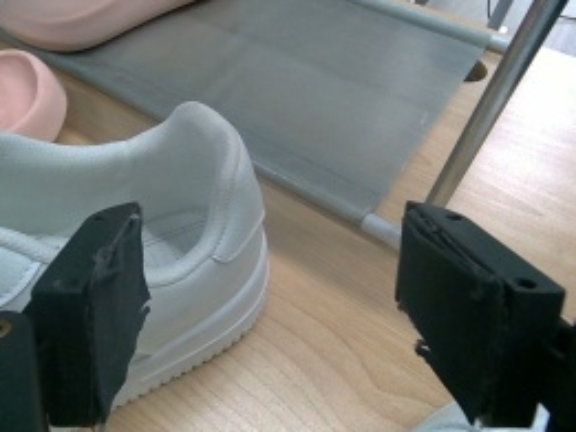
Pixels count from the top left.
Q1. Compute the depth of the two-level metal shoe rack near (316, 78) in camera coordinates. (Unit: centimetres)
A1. 37.5

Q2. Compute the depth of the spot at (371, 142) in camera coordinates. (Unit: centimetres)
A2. 33.4

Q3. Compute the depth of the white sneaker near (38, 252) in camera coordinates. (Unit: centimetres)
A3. 13.7

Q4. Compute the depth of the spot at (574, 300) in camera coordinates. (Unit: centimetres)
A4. 27.6

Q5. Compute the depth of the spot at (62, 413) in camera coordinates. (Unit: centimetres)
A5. 6.9

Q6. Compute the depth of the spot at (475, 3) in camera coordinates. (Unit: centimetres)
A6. 195.7

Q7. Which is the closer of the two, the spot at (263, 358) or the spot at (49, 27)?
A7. spot at (263, 358)

